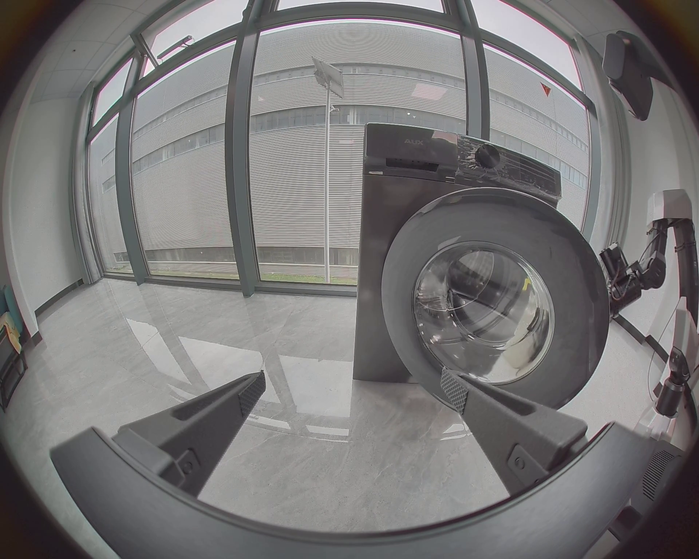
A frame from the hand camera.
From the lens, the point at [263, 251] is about 129.2 centimetres away.
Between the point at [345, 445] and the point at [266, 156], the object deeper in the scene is the point at [266, 156].
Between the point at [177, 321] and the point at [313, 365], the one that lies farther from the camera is the point at [177, 321].
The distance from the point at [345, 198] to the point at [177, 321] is 132.8 centimetres.
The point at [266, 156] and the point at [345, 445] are 149.6 centimetres apart.
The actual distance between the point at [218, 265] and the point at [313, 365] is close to 118.3 centimetres.
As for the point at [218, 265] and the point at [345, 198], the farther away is the point at [218, 265].
